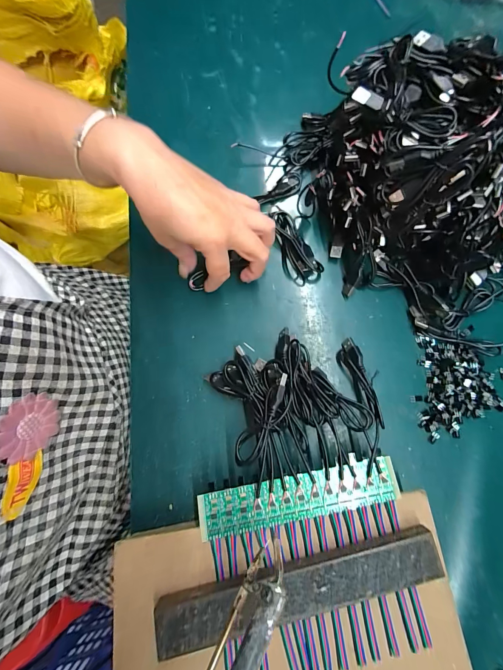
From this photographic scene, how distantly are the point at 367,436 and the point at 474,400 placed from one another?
0.13m

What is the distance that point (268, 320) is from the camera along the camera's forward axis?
32.6 cm

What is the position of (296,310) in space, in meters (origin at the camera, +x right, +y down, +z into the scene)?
(0.051, -0.030, 0.326)

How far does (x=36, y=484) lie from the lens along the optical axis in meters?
0.21

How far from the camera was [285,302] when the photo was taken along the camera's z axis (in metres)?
0.33

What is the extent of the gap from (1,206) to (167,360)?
0.35 m

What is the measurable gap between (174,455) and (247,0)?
666 mm

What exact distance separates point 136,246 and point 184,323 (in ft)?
0.32

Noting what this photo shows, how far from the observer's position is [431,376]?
0.30 m

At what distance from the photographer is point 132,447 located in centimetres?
30.7

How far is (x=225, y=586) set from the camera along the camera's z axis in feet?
0.78

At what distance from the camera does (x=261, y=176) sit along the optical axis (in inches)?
14.50

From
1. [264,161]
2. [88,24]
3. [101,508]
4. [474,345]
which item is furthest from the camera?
[88,24]

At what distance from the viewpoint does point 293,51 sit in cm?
40.2

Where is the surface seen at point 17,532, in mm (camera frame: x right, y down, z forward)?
(-142, 119, 202)

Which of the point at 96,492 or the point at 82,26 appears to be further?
the point at 82,26

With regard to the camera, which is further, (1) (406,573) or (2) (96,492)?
(2) (96,492)

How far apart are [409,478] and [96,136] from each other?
402 mm

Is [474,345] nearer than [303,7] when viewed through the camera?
Yes

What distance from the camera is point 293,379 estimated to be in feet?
0.92

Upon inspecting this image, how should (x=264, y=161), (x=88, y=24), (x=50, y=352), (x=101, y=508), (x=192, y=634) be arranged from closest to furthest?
1. (x=50, y=352)
2. (x=192, y=634)
3. (x=101, y=508)
4. (x=264, y=161)
5. (x=88, y=24)

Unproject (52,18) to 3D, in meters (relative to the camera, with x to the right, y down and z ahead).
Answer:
(-0.279, -0.448, 0.392)

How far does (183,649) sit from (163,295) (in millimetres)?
280
